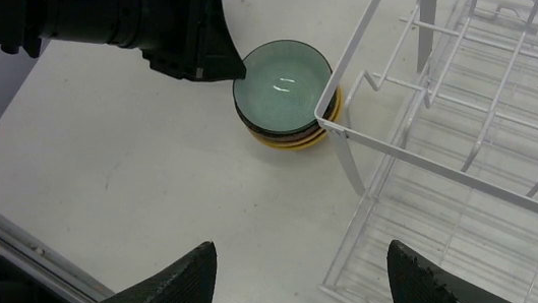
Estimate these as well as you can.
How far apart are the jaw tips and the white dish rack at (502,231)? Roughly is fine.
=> 37cm
